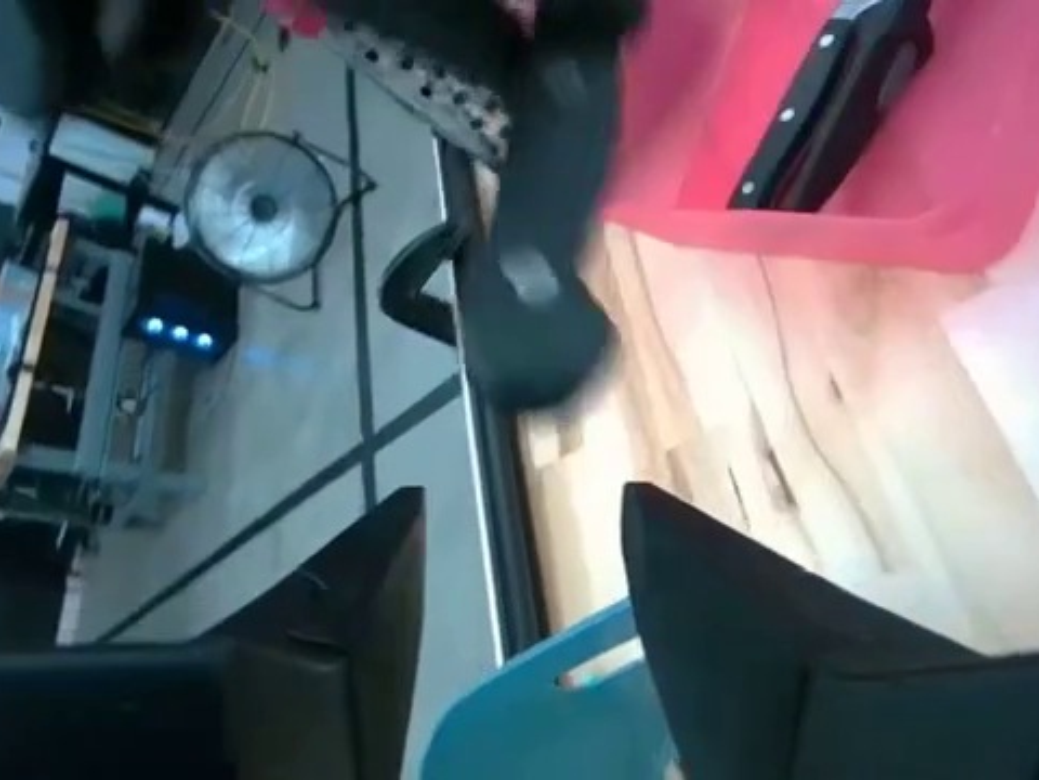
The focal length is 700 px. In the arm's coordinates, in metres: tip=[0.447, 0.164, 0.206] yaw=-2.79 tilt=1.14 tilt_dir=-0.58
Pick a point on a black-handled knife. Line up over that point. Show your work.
Black-handled knife: pixel (871, 46)
Going straight down, the gripper lands at: (1023, 633)
Error right in the image ≈ 0.028 m (measured parallel to the ground, though from here the point appears left of the landing spot)
Error up in the image ≈ 0.224 m
Image right, in the arm's axes = (cos(yaw), sin(yaw)) = (cos(-2.79), sin(-2.79)) = (-0.939, -0.344)
Image up, in the arm's axes = (-sin(yaw), cos(yaw)) = (0.344, -0.939)
Move = error right × image right + error up × image up = 0.028 × (-0.939, -0.344) + 0.224 × (0.344, -0.939) = (0.051, -0.220) m
Target = tip + move = (0.447, 0.164) + (0.051, -0.220) = (0.498, -0.056) m
Length of the move = √(0.051² + (-0.220)²) = 0.226 m
Lined up already (within 0.02 m)? 0.226 ≥ 0.02, so no
